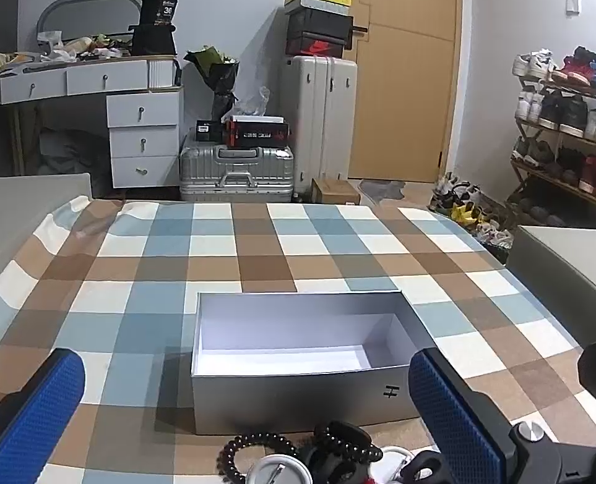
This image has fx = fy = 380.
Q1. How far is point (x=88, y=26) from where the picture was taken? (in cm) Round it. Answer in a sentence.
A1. Along the camera's viewing axis, point (x=88, y=26) is 159 cm out.

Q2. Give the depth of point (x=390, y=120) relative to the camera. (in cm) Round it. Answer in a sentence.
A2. Point (x=390, y=120) lies at roughly 231 cm from the camera.

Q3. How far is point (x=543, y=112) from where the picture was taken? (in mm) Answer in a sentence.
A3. The camera sees point (x=543, y=112) at a depth of 1321 mm.

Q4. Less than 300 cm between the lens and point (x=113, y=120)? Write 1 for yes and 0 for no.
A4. 1

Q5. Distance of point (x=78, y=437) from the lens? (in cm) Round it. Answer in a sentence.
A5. Relative to the camera, point (x=78, y=437) sits at a depth of 22 cm.

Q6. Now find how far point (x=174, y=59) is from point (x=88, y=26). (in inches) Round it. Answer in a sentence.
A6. distance from point (x=88, y=26) to point (x=174, y=59) is roughly 25 in

